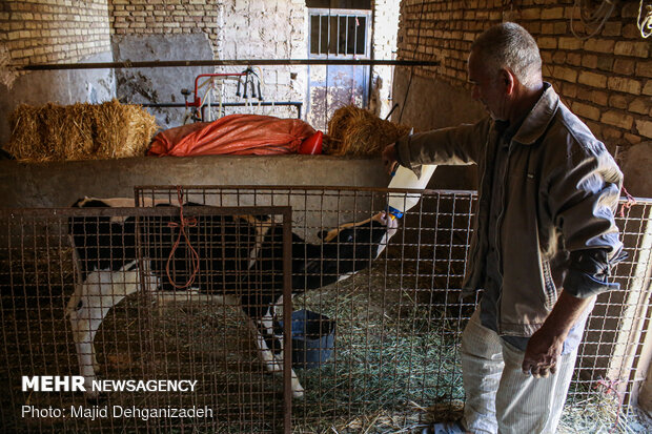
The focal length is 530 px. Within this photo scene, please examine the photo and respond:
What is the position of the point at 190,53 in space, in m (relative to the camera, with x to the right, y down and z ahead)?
(-3.37, -4.09, 13.26)

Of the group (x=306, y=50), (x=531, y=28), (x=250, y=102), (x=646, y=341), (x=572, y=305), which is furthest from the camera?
(x=306, y=50)

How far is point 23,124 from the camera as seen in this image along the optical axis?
206 inches

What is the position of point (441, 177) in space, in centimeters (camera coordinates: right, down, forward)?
(139, -48, 641)

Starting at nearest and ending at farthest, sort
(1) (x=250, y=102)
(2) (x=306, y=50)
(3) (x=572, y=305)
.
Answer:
(3) (x=572, y=305) < (1) (x=250, y=102) < (2) (x=306, y=50)

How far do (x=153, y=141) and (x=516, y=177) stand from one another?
15.0 ft

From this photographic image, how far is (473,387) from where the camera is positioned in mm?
2924

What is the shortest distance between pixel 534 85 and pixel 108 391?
2.82m

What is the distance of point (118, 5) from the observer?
1255 centimetres

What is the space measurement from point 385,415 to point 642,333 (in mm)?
1727

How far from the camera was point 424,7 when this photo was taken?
7.93 m

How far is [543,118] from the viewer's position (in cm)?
209

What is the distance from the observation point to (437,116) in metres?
7.14

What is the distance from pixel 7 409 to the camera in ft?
11.2

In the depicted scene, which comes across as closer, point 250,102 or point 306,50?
point 250,102

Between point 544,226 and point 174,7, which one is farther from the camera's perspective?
point 174,7

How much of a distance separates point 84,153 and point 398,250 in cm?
370

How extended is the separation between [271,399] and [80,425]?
4.01 ft

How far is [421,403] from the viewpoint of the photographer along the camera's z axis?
3674 mm

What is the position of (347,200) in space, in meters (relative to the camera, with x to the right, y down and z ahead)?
(0.24, -0.19, 6.04)

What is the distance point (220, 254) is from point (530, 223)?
2162 millimetres

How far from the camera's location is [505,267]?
2.26 m

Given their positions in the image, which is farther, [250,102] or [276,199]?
[250,102]
